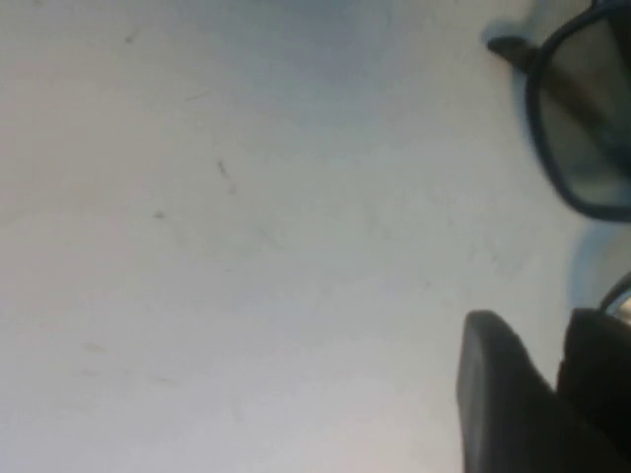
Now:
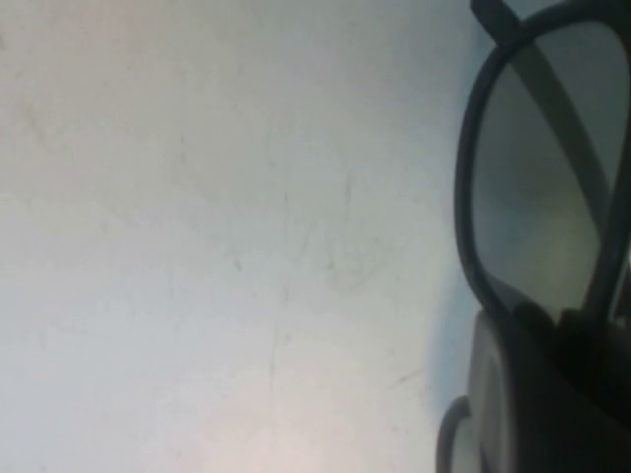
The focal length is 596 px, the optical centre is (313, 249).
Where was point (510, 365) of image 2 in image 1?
on the gripper
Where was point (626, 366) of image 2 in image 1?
on the gripper
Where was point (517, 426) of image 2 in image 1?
on the gripper
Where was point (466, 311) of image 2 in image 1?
[599, 253]
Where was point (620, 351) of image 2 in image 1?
on the gripper
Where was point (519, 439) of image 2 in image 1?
on the gripper
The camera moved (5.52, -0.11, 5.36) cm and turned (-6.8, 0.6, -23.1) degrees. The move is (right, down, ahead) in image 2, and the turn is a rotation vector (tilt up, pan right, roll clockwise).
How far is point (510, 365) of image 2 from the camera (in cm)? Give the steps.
Same point in image 1: it moves with the camera, so can't triangulate
Depth by eye: about 9.0 cm
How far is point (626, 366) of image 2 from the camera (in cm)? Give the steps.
Same point in image 1: it moves with the camera, so can't triangulate
Depth by eye: about 9.4 cm
